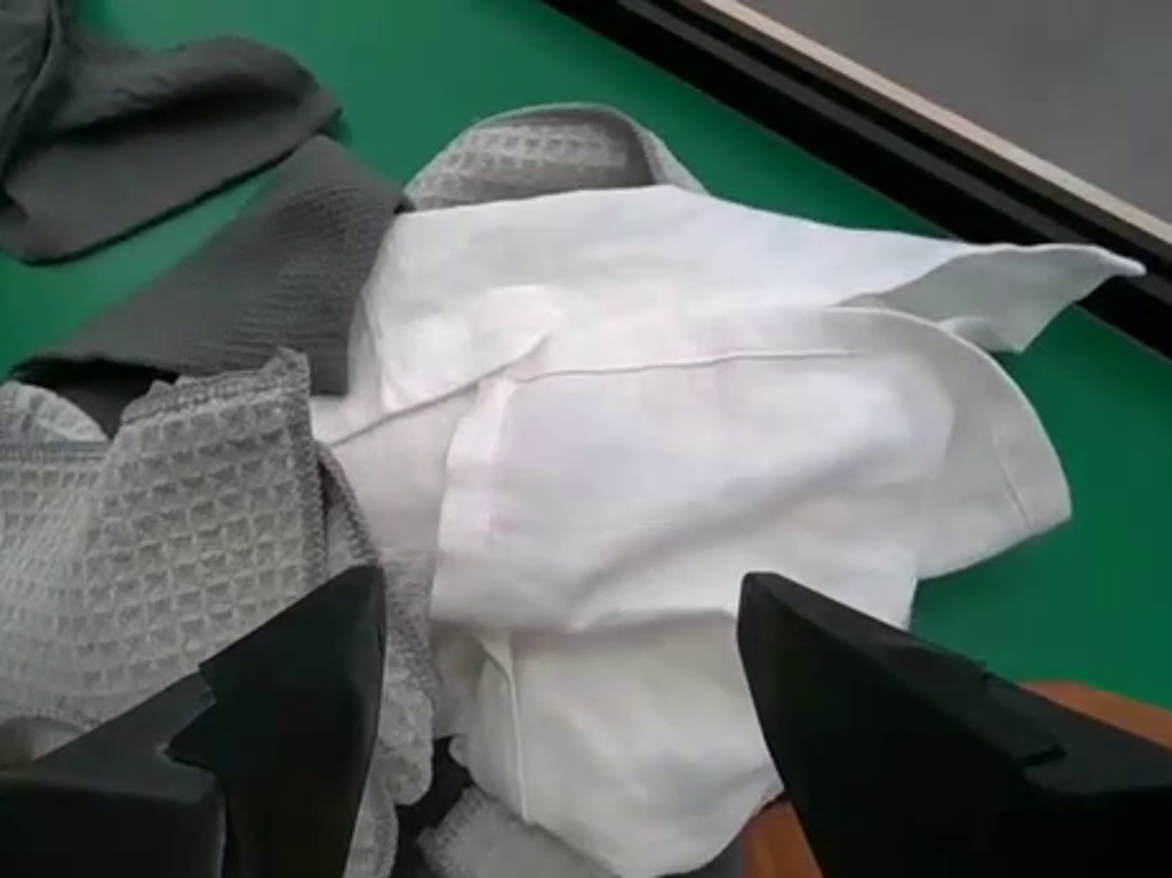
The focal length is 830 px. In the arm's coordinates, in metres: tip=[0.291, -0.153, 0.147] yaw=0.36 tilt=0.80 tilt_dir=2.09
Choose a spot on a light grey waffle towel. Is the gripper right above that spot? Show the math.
Light grey waffle towel: pixel (143, 536)
Spot straight below the gripper: (601, 712)
Error right in the image: about -0.104 m
Error up in the image: about 0.037 m
Image right, in the arm's axes = (cos(yaw), sin(yaw)) = (cos(0.36), sin(0.36)) = (0.936, 0.352)
Image up, in the arm's axes = (-sin(yaw), cos(yaw)) = (-0.352, 0.936)
Move = error right * image right + error up * image up = -0.104 * (0.936, 0.352) + 0.037 * (-0.352, 0.936) = (-0.110, -0.002) m
Target = tip + move = (0.291, -0.153) + (-0.110, -0.002) = (0.181, -0.155) m
Length of the move = sqrt((-0.110)^2 + (-0.002)^2) = 0.110 m
Lined up (within 0.02 m)? 0.110 >= 0.02, so no
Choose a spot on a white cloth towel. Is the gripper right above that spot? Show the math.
White cloth towel: pixel (678, 397)
Spot straight below the gripper: (601, 712)
Error right in the image: about 0.023 m
Error up in the image: about 0.070 m
Image right, in the arm's axes = (cos(yaw), sin(yaw)) = (cos(0.36), sin(0.36)) = (0.936, 0.352)
Image up, in the arm's axes = (-sin(yaw), cos(yaw)) = (-0.352, 0.936)
Move = error right * image right + error up * image up = 0.023 * (0.936, 0.352) + 0.070 * (-0.352, 0.936) = (-0.003, 0.074) m
Target = tip + move = (0.291, -0.153) + (-0.003, 0.074) = (0.288, -0.079) m
Length of the move = sqrt((-0.003)^2 + 0.074^2) = 0.074 m
Lined up (within 0.02 m)? 0.074 >= 0.02, so no
